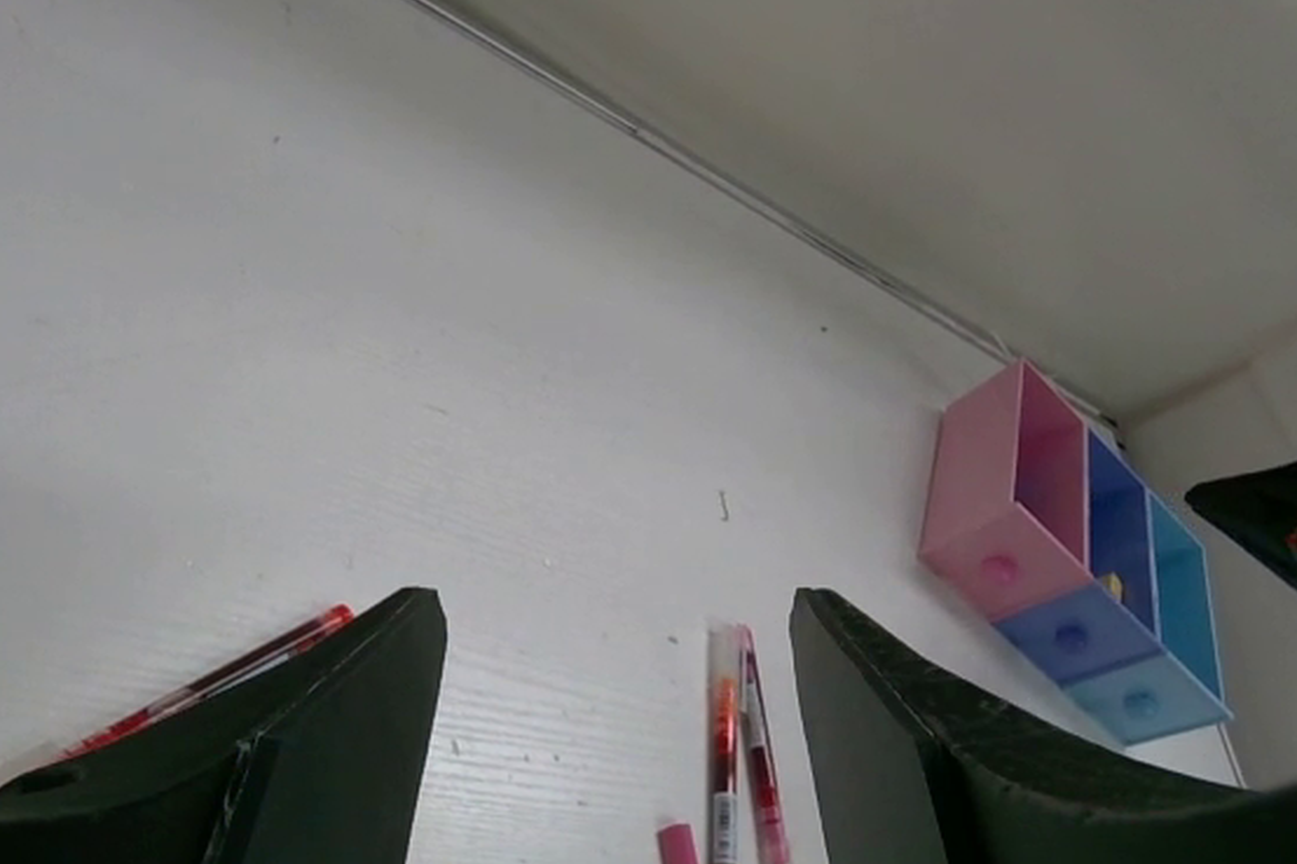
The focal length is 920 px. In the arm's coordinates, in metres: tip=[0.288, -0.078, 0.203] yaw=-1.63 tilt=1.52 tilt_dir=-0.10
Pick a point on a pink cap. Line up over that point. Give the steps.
Pink cap: pixel (677, 844)
Spot straight below the gripper: (259, 856)
Gap right in the image ~ 0.159 m
Gap up in the image ~ 0.027 m
Image right, in the arm's axes = (cos(yaw), sin(yaw)) = (cos(-1.63), sin(-1.63)) = (-0.059, -0.998)
Image up, in the arm's axes = (-sin(yaw), cos(yaw)) = (0.998, -0.059)
Move = gap right * image right + gap up * image up = 0.159 * (-0.059, -0.998) + 0.027 * (0.998, -0.059) = (0.018, -0.160) m
Target = tip + move = (0.288, -0.078) + (0.018, -0.160) = (0.306, -0.238) m
Distance to move = sqrt(0.018**2 + (-0.160)**2) = 0.161 m
Lined up to begin with (within 0.02 m)? 0.161 >= 0.02, so no
